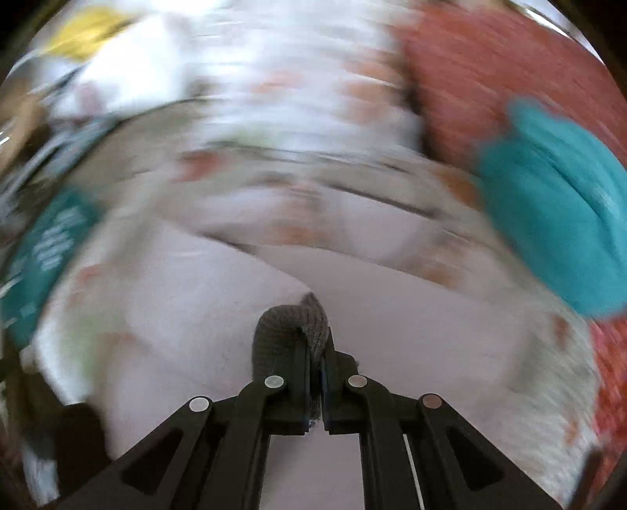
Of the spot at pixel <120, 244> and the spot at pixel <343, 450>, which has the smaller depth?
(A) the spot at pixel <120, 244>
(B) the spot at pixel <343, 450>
(B)
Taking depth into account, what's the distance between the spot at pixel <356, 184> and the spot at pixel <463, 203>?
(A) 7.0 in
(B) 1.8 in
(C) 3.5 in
(A)
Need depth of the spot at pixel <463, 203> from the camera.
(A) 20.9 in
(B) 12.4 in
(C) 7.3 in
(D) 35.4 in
(B)
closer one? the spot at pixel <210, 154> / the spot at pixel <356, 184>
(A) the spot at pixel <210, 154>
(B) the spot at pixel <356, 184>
(B)
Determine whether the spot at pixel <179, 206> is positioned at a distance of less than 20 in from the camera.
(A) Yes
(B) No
(A)
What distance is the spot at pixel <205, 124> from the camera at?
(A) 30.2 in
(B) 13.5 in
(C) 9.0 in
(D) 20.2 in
(D)
